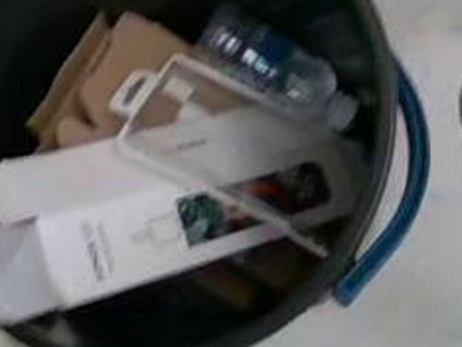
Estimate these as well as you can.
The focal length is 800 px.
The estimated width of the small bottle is 4.4 cm.
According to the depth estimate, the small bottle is 58.9 cm from the camera.
